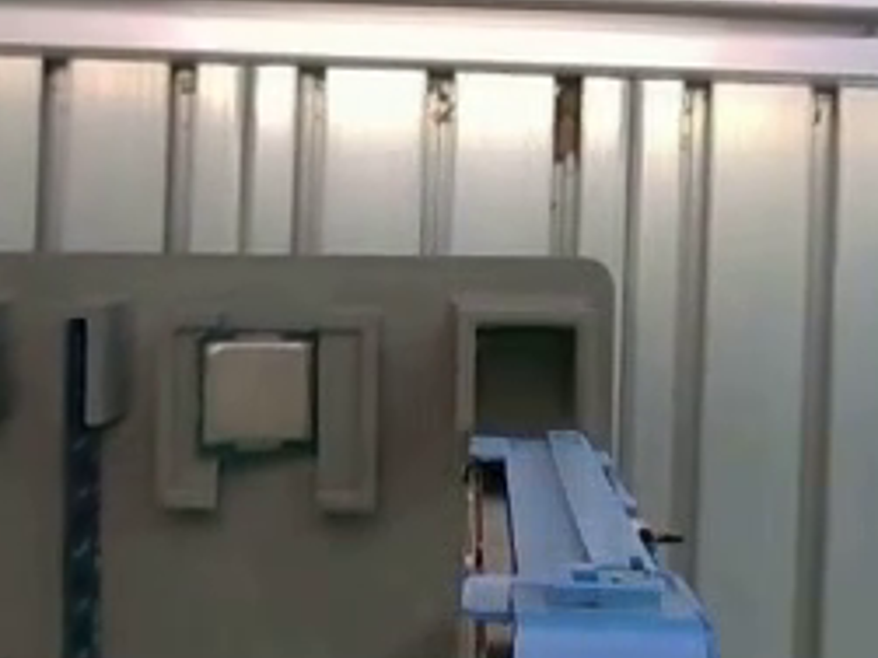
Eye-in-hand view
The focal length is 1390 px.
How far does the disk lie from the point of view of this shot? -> 151 millimeters
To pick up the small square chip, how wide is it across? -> 33 millimeters
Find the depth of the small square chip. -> 412 millimeters
